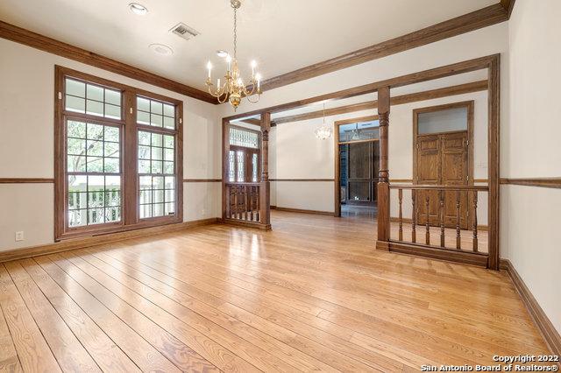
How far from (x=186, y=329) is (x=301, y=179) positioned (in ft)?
19.3

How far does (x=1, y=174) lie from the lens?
2.98 meters

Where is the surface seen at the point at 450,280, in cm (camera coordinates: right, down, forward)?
(163, 90, 237)

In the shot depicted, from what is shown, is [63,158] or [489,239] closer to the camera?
[489,239]

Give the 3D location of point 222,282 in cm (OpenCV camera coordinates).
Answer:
(-55, 90, 233)

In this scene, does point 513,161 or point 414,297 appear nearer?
point 414,297

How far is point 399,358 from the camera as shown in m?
1.32

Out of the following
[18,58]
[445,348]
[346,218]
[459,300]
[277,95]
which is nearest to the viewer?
[445,348]

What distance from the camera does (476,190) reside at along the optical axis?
2795mm

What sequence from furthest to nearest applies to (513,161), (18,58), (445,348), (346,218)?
(346,218), (18,58), (513,161), (445,348)

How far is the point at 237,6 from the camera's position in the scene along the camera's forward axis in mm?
2662

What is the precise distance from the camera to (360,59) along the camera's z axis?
11.9ft

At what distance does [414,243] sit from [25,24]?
5.52 meters

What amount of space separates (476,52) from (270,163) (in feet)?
19.6

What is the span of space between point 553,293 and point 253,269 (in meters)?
2.27

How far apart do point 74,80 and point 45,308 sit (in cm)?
335

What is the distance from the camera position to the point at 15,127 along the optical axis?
3.07m

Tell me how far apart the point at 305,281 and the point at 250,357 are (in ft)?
3.60

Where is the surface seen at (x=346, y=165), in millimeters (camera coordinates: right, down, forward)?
(2523, -819, 9445)

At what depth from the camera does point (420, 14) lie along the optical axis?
9.27 feet

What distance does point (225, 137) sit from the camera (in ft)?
18.3

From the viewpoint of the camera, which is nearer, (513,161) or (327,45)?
(513,161)

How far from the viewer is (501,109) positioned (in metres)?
2.67
